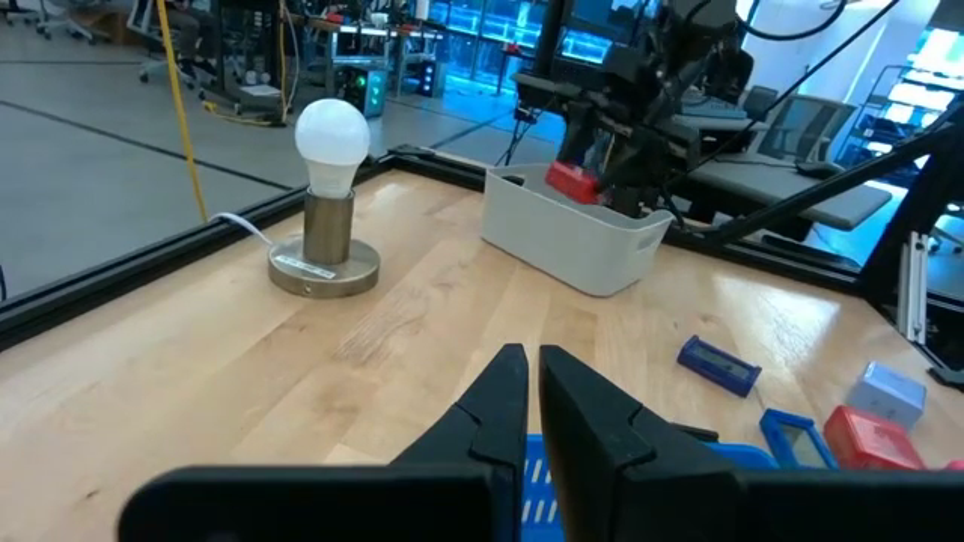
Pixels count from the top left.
Q1. Distance of the red block seen at [868, 441] from the gripper fingertips, in inches?
A1. 14.0 in.

